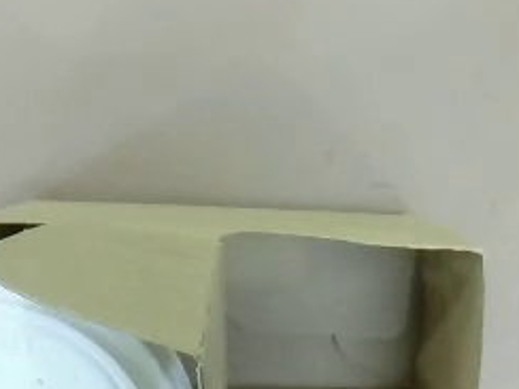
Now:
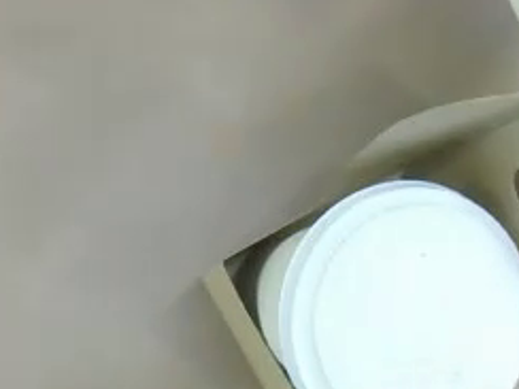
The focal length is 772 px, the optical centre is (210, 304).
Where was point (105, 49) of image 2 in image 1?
out of view
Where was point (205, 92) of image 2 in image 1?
out of view
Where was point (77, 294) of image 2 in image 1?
out of view
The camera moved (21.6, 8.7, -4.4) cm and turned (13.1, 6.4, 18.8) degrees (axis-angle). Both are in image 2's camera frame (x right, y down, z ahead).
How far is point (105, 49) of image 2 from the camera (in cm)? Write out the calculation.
Match in image 1: out of view, so can't triangulate
Depth ≈ 41.1 cm
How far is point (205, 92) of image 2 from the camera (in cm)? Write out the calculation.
Match in image 1: out of view, so can't triangulate
Depth ≈ 41.7 cm
